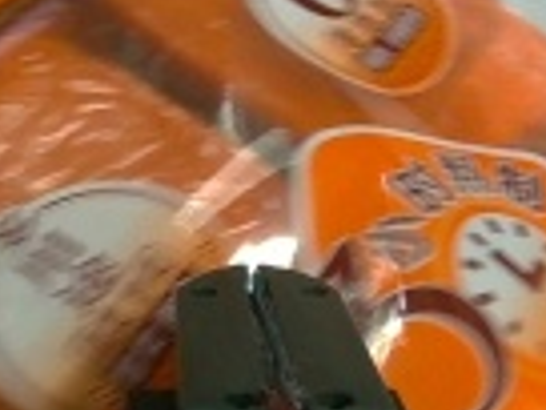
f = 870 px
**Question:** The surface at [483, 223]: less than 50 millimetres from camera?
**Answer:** No.

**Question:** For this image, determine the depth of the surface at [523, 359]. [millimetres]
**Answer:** 107 millimetres.

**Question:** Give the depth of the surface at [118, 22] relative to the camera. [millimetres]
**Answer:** 139 millimetres.

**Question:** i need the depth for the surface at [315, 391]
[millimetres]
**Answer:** 76 millimetres.

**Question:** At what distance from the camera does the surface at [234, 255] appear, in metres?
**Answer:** 0.103 metres.

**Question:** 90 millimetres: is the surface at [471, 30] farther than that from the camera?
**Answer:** Yes.

